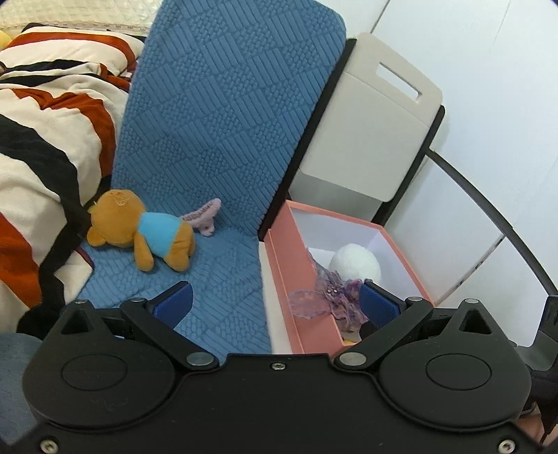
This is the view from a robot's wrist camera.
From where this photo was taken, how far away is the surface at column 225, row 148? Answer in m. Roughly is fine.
0.51 m
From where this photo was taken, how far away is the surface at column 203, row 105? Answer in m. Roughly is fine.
0.45 m
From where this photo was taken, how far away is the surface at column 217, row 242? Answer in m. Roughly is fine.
0.56 m
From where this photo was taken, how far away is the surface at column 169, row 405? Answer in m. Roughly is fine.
0.04 m
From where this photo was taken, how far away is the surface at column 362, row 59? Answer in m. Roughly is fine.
0.45 m
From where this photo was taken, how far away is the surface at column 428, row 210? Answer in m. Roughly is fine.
0.67 m
